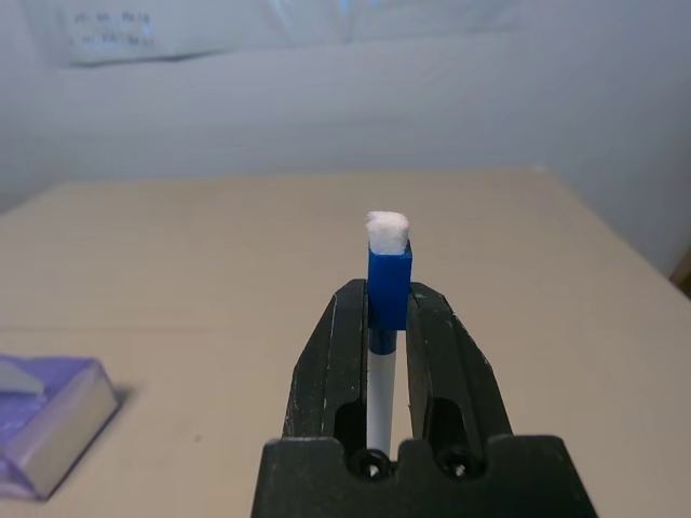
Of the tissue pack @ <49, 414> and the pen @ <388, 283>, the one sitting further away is the tissue pack.
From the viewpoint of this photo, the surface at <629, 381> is 39.3 cm away.
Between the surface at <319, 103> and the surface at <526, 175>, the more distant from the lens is the surface at <319, 103>.
